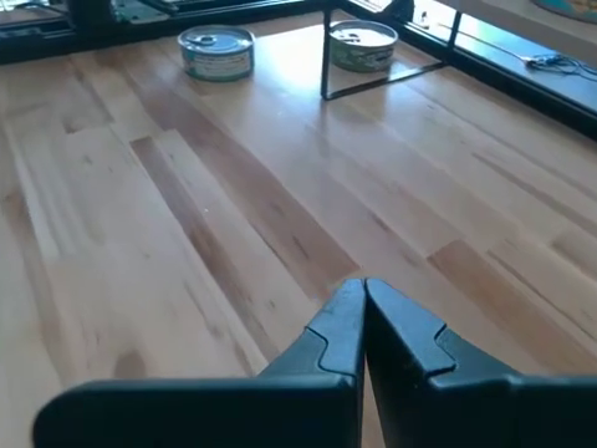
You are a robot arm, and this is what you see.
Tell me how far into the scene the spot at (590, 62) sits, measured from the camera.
roughly 21.0 centimeters
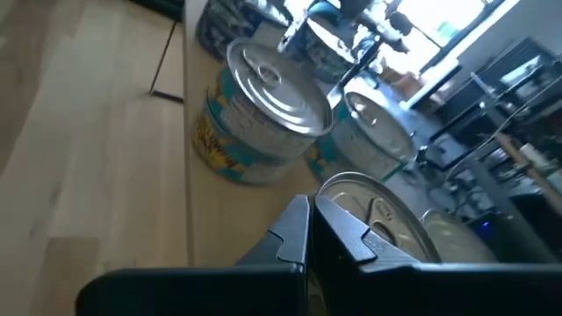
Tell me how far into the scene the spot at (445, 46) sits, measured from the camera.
roughly 366.2 centimeters
